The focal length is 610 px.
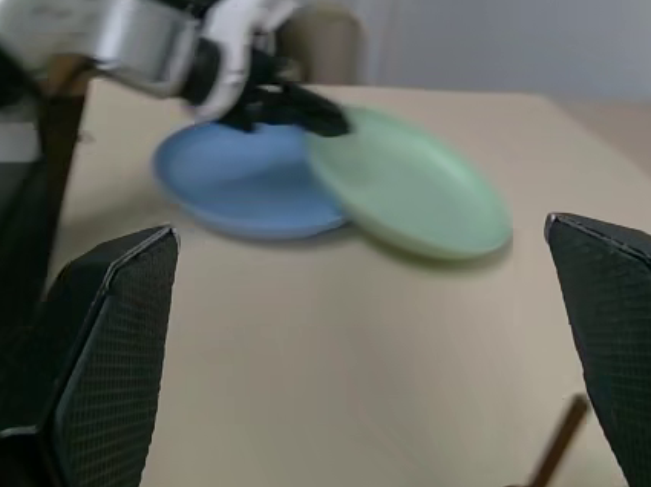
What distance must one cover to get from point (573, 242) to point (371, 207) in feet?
1.31

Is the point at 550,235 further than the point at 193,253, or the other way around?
the point at 193,253

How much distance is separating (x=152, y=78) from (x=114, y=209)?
0.406 feet

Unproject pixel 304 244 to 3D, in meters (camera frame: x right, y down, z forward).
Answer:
(-0.016, 0.000, 0.454)

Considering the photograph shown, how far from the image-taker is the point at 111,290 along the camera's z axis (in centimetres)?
7.1

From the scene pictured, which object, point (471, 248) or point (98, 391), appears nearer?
point (98, 391)

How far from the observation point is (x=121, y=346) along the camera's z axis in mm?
73

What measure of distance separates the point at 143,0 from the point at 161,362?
1.099ft

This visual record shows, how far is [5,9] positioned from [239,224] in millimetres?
201

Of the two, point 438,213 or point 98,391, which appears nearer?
point 98,391

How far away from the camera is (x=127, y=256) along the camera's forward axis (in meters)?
0.08

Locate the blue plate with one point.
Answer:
(241, 181)

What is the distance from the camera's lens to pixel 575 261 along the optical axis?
0.09 metres

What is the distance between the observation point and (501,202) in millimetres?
530

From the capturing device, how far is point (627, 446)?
0.264 feet

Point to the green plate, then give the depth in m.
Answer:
(417, 196), 0.536 m

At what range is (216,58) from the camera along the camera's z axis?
40.3cm

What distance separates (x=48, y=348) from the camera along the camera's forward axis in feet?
0.21

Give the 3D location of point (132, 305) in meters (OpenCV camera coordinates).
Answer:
(-0.024, 0.008, 0.076)
